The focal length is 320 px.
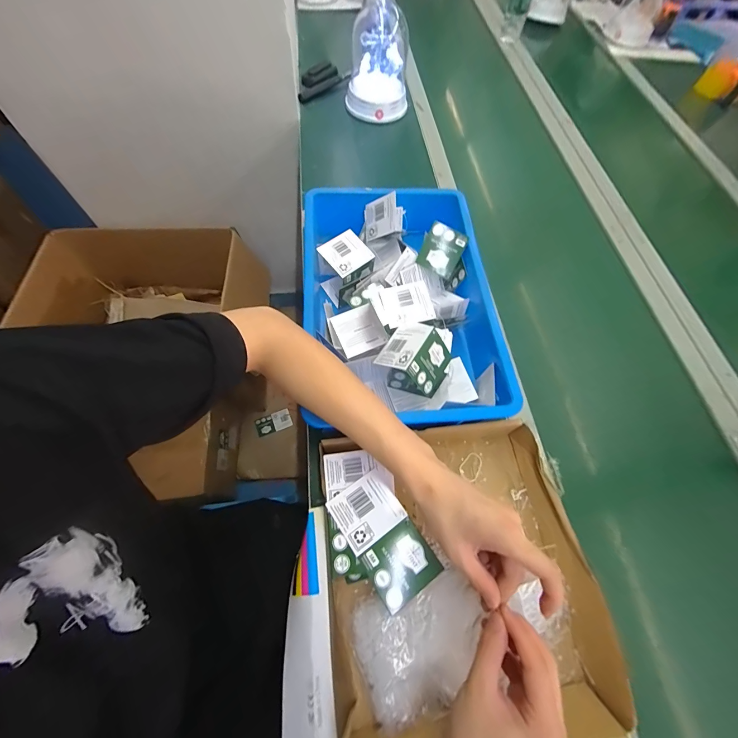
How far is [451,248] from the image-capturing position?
519mm

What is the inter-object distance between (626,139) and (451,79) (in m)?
0.799

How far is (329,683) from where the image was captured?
341 millimetres

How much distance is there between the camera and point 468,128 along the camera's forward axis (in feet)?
5.137

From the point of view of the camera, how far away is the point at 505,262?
144.6 cm

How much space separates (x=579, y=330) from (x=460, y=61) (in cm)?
128.2

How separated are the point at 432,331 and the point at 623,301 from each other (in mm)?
1027

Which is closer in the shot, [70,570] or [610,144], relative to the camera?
[70,570]

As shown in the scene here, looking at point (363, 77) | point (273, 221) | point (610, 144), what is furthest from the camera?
point (610, 144)

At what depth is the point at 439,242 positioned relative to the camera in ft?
1.689

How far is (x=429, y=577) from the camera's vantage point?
335 millimetres

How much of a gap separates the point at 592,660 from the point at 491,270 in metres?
1.436

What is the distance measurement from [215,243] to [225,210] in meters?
0.103

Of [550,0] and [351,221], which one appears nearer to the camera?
[351,221]

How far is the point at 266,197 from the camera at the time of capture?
944mm

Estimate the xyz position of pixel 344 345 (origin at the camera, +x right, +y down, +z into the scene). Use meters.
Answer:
(-0.035, -0.034, 0.454)

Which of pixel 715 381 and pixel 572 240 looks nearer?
pixel 715 381

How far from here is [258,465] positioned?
3.630 ft

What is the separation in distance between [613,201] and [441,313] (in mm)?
549

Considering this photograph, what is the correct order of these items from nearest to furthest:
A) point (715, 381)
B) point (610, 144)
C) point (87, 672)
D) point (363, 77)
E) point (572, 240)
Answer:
point (87, 672), point (715, 381), point (363, 77), point (572, 240), point (610, 144)

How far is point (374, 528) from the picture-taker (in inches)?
13.90

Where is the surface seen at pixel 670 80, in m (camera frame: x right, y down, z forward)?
(1.023, -0.979, 1.090)

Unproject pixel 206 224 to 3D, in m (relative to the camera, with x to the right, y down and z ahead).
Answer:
(-0.496, -0.441, 0.978)
